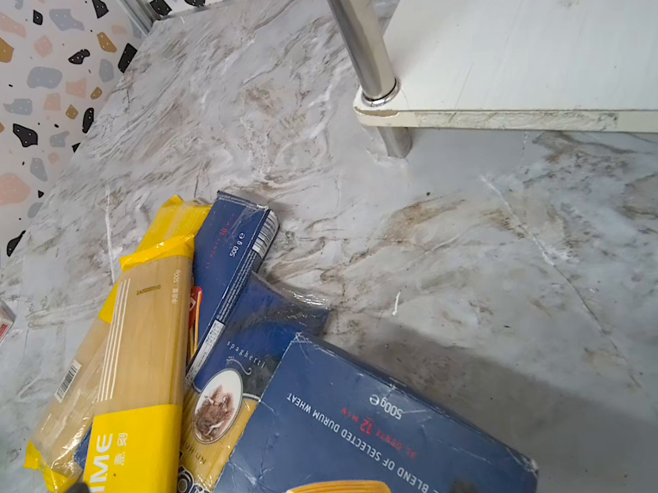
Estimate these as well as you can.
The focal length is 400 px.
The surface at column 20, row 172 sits 0.641 meters from the camera.
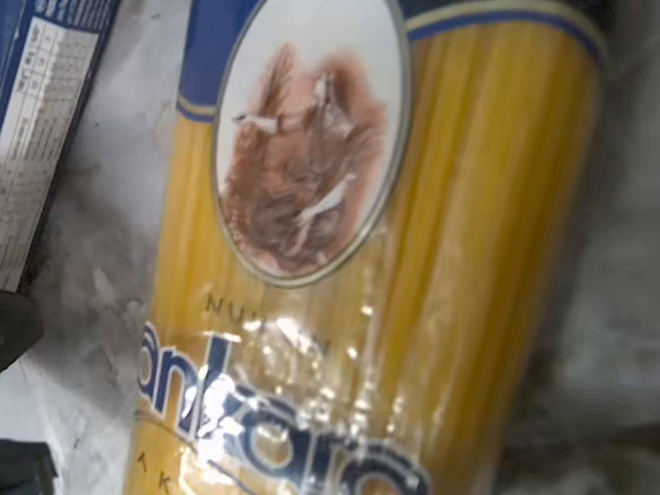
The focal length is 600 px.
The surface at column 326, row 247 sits 0.112 meters from the camera.
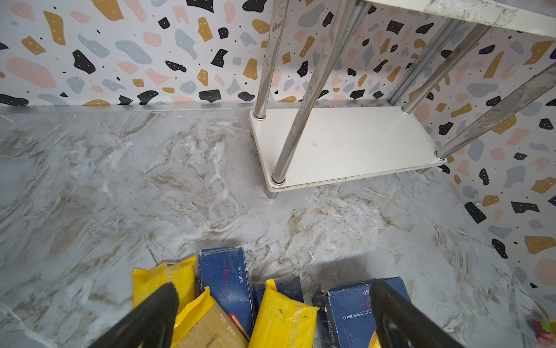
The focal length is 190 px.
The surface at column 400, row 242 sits 0.436 meters from the camera.
